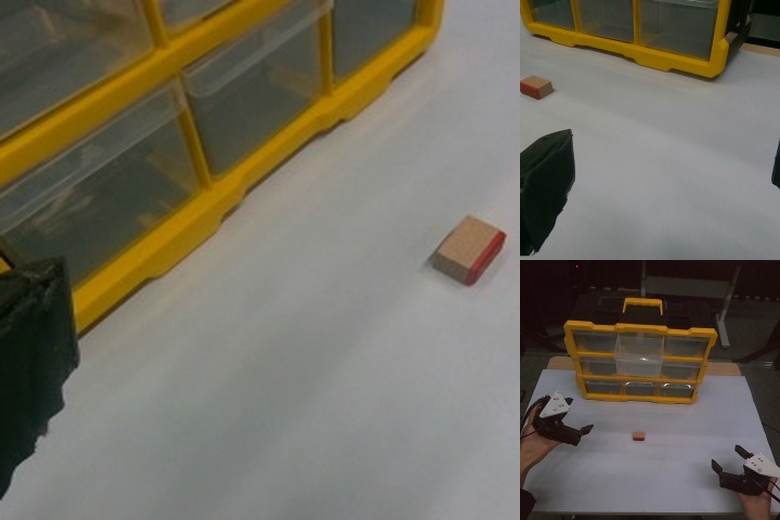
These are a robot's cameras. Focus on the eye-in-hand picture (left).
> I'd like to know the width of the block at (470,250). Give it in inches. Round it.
Best guess: 1 in.
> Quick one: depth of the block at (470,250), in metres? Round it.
The depth is 0.26 m.
